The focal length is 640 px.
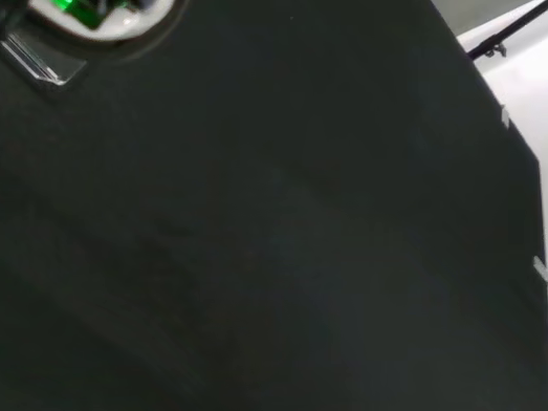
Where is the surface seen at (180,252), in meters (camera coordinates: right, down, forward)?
(-0.059, 0.030, 0.406)

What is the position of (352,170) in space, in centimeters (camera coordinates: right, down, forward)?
(7.4, -3.3, 60.3)

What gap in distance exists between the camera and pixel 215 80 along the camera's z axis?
49.3 centimetres

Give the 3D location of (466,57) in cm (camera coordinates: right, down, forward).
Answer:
(29.0, -22.4, 97.2)

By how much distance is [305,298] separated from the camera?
484mm

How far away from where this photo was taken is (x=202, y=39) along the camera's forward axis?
498mm

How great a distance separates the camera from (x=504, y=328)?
0.733 meters

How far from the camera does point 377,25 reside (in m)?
0.763

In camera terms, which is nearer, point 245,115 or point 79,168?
point 79,168

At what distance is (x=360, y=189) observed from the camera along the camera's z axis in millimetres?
603

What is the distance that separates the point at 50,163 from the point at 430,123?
535 millimetres

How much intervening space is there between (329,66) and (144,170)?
0.964 feet

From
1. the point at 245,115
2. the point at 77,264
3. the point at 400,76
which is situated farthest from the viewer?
the point at 400,76

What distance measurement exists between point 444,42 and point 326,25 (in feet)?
1.056

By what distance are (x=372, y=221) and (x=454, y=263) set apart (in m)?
0.151

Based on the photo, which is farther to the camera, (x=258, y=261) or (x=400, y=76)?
(x=400, y=76)

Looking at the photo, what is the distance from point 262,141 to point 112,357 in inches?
8.97

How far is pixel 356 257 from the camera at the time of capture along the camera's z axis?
55.7cm

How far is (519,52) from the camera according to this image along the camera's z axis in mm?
1220

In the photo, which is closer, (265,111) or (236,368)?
(236,368)

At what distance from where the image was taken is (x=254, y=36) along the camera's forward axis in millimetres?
555

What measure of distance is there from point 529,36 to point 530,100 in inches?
6.99

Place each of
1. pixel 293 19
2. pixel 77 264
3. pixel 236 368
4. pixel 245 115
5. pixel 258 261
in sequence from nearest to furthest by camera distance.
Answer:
pixel 77 264
pixel 236 368
pixel 258 261
pixel 245 115
pixel 293 19
